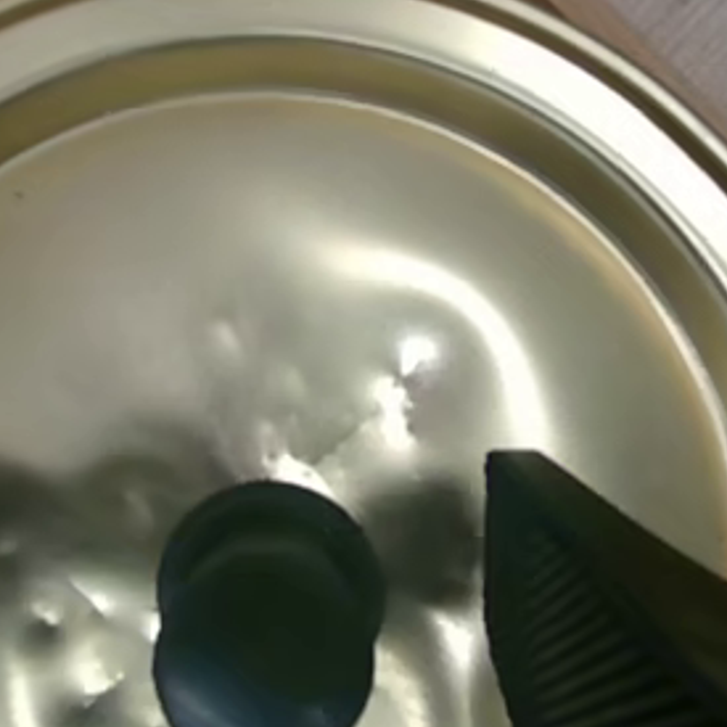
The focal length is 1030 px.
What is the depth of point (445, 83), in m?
0.141
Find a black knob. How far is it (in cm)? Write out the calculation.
Position in the image: (268, 622)
Edges: (160, 623), (380, 631)
Span in pixels = √((380 − 160)² + (631 − 623)²) = 220 px
Real span ≈ 2.3 cm
Distance = focal length × real span / span in pixels = 1030 × 2.3 / 220 = 10.8 cm
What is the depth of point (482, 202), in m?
0.142
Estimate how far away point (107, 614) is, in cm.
12.9
